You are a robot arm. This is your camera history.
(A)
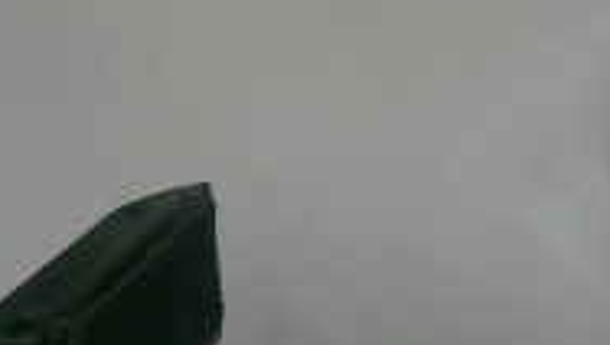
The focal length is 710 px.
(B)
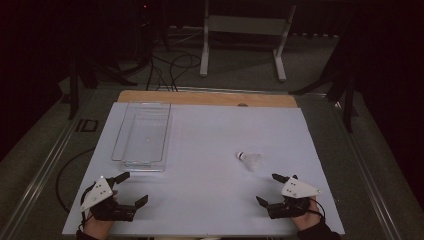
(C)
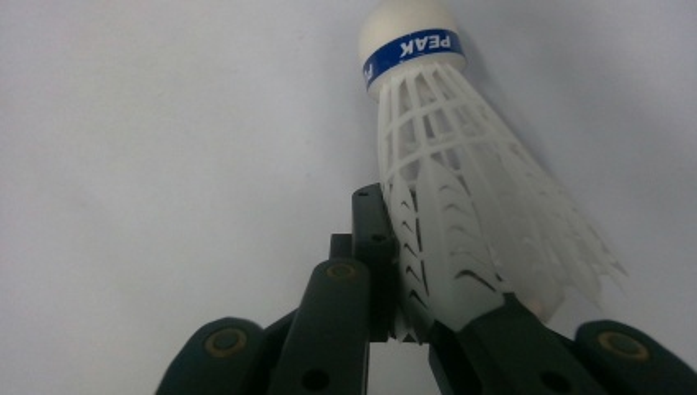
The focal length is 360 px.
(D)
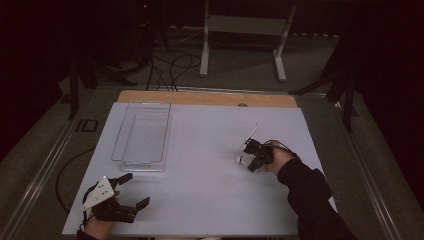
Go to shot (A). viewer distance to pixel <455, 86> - 210 mm
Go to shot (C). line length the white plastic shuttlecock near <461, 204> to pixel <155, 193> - 107 mm
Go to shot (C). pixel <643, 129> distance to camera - 105 mm
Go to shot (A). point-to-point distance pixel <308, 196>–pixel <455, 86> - 61 mm
